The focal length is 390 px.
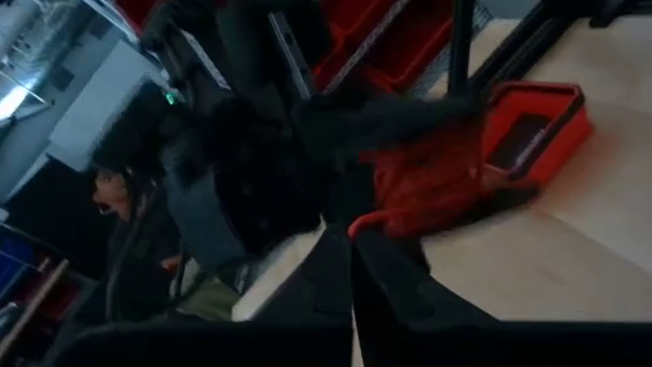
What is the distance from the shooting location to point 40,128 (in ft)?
13.67

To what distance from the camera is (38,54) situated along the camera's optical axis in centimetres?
397.6

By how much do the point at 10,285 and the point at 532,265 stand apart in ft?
15.84

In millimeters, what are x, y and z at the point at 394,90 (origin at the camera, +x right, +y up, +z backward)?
(332, 446, -1845)

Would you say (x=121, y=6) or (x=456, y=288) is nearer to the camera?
(x=456, y=288)

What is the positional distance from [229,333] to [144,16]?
198.8 centimetres

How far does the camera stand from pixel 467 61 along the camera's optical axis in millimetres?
501

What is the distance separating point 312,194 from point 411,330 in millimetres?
144

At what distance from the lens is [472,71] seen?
0.61 metres

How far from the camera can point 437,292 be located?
0.221 ft

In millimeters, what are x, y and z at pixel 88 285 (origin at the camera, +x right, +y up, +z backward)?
(-2179, -937, -3496)

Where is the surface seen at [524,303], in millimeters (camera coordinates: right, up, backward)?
(178, -107, -345)

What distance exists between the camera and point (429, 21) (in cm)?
188.4

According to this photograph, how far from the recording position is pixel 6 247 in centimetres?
384.6

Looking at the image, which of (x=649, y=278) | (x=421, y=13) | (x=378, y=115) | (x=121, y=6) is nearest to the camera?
(x=378, y=115)

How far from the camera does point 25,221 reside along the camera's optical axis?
355.7cm

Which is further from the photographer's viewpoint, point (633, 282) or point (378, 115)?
point (633, 282)

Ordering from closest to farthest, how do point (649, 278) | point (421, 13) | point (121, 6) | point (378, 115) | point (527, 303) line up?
point (378, 115)
point (649, 278)
point (527, 303)
point (121, 6)
point (421, 13)

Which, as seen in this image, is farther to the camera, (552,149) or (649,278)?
(552,149)

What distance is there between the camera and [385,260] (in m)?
0.08

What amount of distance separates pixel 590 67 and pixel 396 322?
507mm

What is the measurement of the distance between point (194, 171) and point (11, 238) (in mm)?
4867

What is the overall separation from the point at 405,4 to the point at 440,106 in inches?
71.71
